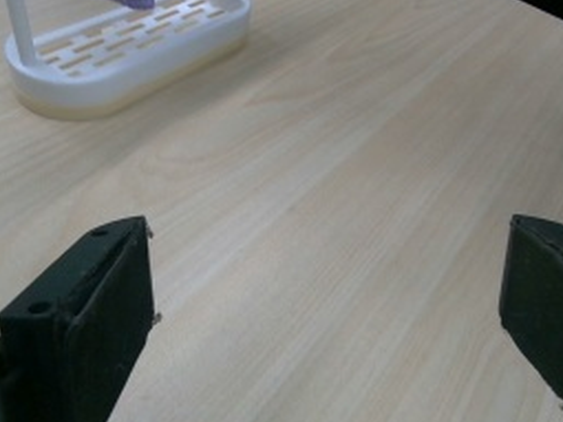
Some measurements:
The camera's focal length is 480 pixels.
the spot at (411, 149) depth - 11.6 in
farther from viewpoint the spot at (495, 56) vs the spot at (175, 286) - the spot at (495, 56)
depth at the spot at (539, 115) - 13.7 in
